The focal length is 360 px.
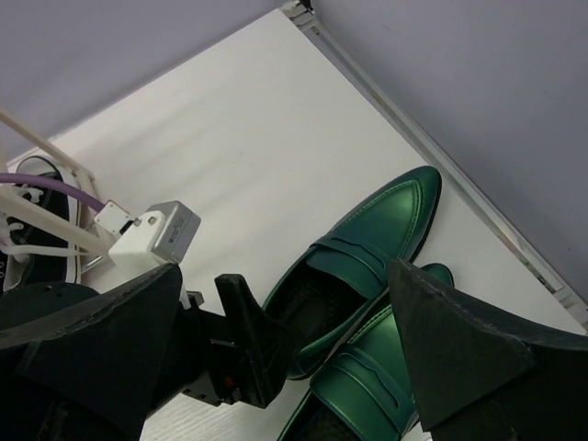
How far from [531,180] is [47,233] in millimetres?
599

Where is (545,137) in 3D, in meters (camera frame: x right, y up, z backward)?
(0.244, 0.084, -0.351)

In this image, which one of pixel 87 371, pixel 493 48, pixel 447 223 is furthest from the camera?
pixel 447 223

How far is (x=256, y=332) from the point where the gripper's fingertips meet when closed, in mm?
136

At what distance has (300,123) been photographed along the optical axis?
55.6cm

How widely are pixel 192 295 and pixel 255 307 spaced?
47mm

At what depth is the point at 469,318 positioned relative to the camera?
85mm

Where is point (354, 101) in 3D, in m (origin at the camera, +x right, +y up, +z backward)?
(0.089, 0.186, -0.553)

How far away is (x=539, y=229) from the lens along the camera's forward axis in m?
0.430

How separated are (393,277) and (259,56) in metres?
0.590

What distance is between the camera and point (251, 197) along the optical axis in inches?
20.48

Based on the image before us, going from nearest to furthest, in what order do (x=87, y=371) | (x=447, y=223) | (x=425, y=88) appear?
(x=87, y=371), (x=447, y=223), (x=425, y=88)

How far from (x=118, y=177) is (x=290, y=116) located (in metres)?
0.296

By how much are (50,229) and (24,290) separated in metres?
0.278

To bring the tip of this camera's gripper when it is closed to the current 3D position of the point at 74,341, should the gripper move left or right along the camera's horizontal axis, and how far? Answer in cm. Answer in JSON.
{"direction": "left", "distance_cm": 4.3}

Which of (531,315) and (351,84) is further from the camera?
(351,84)

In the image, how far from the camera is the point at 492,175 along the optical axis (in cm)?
45.8

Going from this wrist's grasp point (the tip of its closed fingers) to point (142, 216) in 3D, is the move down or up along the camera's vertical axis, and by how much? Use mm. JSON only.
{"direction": "up", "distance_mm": 24}

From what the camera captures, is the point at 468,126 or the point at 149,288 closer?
the point at 149,288

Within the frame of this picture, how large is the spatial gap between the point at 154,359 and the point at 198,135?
0.516 metres

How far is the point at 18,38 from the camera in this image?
52.4 centimetres

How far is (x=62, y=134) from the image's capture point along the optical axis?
0.660m

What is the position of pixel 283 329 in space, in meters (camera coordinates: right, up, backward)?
(-0.011, -0.090, -0.308)

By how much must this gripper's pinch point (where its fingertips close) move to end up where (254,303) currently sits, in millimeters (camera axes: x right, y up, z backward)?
(-25, -40, -118)

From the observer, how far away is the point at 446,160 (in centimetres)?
49.4

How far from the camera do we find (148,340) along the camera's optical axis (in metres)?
0.116

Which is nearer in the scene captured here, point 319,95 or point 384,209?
point 384,209
